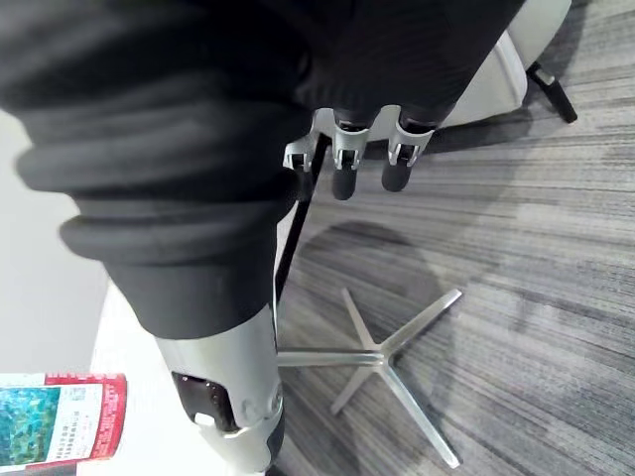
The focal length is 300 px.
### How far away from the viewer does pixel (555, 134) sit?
~0.605 meters.

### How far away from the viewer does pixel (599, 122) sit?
~0.554 meters.

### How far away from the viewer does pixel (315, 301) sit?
~1.013 meters.

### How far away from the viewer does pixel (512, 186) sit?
~0.641 meters.

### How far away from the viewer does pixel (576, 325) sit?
~0.518 meters.

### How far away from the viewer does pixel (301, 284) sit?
~1.089 meters.

